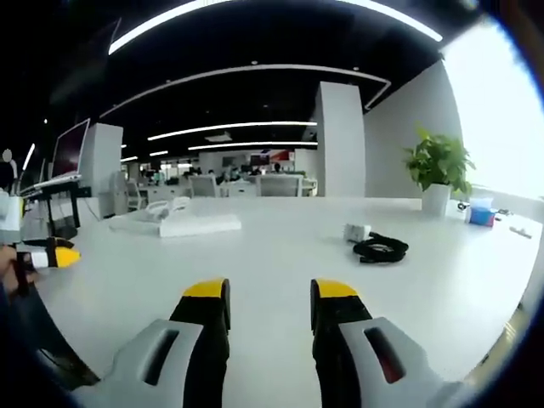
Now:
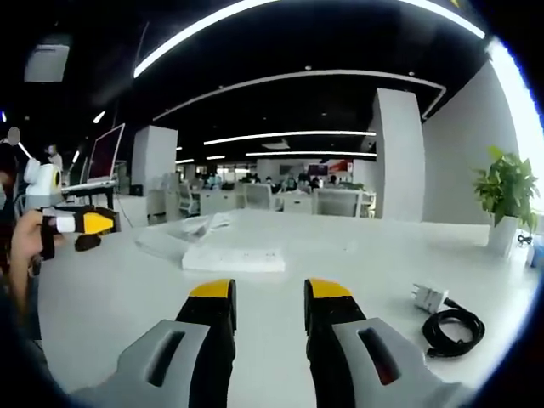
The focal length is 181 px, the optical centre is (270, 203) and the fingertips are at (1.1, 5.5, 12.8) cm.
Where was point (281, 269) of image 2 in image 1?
[237, 227]
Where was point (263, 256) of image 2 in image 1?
[223, 219]
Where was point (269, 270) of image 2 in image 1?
[229, 229]
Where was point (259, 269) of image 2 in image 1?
[220, 229]
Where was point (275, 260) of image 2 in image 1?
[232, 220]
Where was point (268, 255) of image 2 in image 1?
[227, 218]
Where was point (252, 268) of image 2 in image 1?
[216, 228]
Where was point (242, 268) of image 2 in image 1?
[208, 229]
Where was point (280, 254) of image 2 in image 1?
[236, 218]
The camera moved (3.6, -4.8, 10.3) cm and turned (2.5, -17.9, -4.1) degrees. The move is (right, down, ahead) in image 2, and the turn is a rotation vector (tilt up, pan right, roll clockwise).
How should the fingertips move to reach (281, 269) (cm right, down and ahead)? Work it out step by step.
Same point in image 1: (237, 227)
Lens distortion: too large to triangulate
Depth by eye: about 33.8 cm
Right of the camera: about 2.1 cm
Down from the camera: about 13.0 cm
From the fingertips = (right, down, depth) - fingertips = (2.1, 13.0, 33.8) - (1.1, 5.5, 12.8) = (1.0, 7.5, 21.0) cm
Between the fingers? no
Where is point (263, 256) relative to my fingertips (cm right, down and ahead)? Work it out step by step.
Same point in image 1: (223, 219)
Lens distortion: small
With the camera's turn undone = (223, 219) rotated by (-2.5, 17.9, 4.1) degrees = (279, 225)
Parallax in y = 225 - 256 = -31 px
Pixels from centre = 225 - 203 = 22 px
Depth = (focal length * move down - pixels from centre * move ahead) / parallax = (181 * (-4.8) - 22 * 10.3) / (-31) = (-868.8 - 226.6) / (-31) = -1095.4 / (-31) = 35.3 cm
Right of the camera: about -1.5 cm
Down from the camera: about 10.5 cm
From the fingertips = (right, down, depth) - fingertips = (-1.5, 10.5, 35.3) - (1.1, 5.5, 12.8) = (-2.6, 5.0, 22.5) cm
Between the fingers? no
